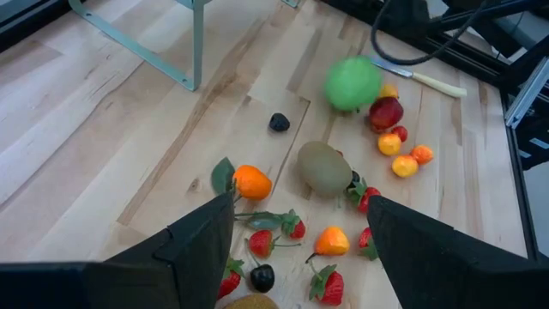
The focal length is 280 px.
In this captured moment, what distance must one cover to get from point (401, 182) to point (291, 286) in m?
0.21

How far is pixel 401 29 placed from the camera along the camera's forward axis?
371 mm

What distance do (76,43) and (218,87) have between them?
18.9cm

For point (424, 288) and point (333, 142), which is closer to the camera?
point (424, 288)

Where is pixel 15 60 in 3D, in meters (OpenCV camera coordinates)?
(-0.308, -0.113, 0.323)

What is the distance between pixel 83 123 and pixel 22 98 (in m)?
0.07

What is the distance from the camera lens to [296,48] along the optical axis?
18.60 inches

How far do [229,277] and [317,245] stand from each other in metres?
0.10

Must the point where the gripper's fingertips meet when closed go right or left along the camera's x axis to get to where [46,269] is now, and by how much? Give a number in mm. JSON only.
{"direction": "left", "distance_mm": 40}

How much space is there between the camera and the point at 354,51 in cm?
51.4

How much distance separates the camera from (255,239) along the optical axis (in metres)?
0.28

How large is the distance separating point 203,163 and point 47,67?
224 mm

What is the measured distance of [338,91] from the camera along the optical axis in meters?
0.38

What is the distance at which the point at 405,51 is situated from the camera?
560 mm

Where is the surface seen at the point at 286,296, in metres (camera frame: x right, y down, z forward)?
(0.009, 0.138, 0.275)

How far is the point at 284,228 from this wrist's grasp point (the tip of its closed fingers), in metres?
0.20

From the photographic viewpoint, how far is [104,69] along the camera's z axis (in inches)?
13.78

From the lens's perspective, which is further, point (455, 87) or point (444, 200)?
point (455, 87)

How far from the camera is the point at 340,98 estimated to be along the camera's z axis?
37.9cm

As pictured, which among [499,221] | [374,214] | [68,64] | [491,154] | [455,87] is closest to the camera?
[374,214]

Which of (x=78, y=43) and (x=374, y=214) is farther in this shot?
(x=78, y=43)

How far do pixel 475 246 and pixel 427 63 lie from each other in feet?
1.96

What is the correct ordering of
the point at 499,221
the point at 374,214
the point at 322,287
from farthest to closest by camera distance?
the point at 499,221 > the point at 322,287 > the point at 374,214

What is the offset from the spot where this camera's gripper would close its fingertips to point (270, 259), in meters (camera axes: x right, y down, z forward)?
(-0.017, 0.087, 0.178)

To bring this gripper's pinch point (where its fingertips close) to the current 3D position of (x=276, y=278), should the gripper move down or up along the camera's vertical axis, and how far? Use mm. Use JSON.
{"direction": "down", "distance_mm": 104}

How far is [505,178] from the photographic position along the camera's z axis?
0.45 meters

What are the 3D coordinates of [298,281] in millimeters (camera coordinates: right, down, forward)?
(22, 128, 285)
